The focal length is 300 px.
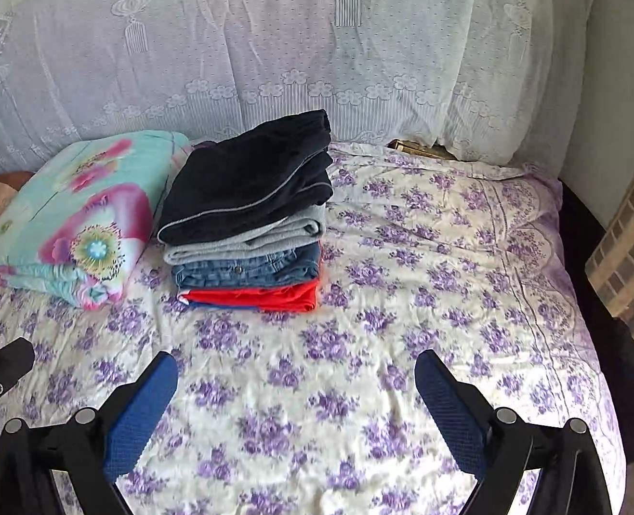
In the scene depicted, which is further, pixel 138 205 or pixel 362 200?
pixel 362 200

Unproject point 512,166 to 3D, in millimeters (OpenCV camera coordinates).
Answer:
(539, -252, 659)

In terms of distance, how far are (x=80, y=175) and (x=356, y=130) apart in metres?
0.604

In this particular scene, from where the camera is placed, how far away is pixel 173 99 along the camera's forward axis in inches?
21.78

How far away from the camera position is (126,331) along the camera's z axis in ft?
1.254

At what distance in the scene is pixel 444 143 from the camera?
0.630 metres

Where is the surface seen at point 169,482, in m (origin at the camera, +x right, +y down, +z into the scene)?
(-0.178, 0.279, 0.253)

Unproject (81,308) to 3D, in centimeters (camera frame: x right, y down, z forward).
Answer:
(-40.3, 8.4, 38.6)

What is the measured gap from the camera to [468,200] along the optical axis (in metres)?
0.610

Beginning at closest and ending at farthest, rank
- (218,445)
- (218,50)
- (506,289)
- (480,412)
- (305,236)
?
(480,412)
(218,445)
(305,236)
(218,50)
(506,289)

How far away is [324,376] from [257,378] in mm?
93

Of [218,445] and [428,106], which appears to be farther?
[428,106]

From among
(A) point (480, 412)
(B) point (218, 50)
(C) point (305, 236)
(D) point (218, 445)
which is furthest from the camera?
(B) point (218, 50)

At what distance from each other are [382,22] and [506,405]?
28.37 inches

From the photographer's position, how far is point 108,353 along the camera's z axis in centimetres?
34.6

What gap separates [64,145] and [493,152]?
3.793 ft

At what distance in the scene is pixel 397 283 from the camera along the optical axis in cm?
52.7

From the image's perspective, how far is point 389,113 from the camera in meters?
0.568

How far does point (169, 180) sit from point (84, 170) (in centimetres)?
20.4

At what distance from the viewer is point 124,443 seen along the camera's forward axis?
0.191 feet

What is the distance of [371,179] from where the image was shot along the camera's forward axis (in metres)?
0.607

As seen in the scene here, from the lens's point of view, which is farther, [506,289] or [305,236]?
[506,289]

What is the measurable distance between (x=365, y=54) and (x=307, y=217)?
378 mm
